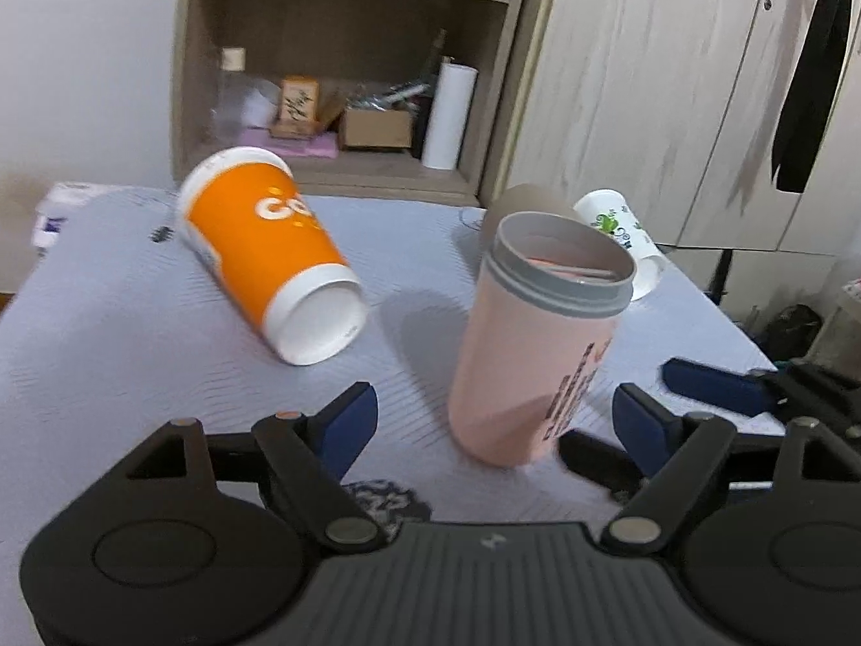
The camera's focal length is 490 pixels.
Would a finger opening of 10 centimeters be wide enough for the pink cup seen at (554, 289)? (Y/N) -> Y
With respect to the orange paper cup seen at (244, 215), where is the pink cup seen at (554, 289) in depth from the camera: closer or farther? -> Closer
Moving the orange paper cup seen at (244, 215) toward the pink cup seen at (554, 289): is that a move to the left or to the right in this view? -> Right
